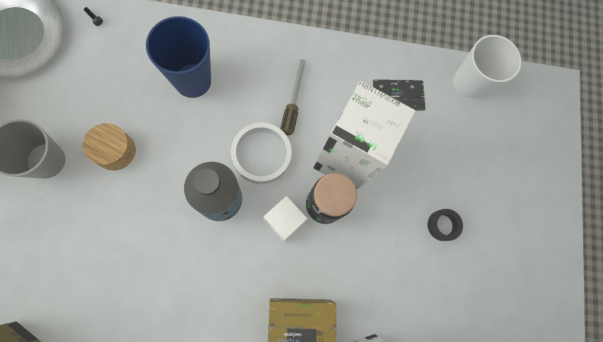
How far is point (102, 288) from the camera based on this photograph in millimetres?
589

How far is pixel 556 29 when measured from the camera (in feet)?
5.10

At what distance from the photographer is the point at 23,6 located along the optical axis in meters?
0.66

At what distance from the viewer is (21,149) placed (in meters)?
0.60

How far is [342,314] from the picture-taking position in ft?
2.00

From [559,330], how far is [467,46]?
1138 millimetres

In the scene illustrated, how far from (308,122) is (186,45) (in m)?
0.22

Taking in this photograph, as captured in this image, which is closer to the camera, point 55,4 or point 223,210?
point 223,210

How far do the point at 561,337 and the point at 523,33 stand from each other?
1.26 m

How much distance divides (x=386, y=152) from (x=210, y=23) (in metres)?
0.40

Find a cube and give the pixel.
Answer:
[284,218]

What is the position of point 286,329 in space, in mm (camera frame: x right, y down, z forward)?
(-20, 208, 546)

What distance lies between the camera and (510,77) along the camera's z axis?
0.61 meters

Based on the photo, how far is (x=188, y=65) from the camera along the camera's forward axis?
66.6 cm

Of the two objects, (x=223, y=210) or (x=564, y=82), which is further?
(x=564, y=82)

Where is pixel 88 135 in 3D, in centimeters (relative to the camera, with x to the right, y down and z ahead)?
(-30.4, -5.1, 59.3)

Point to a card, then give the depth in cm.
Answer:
(404, 91), 69.1 cm

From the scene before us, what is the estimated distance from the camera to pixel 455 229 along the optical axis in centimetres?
63.7

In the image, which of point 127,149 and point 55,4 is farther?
point 55,4
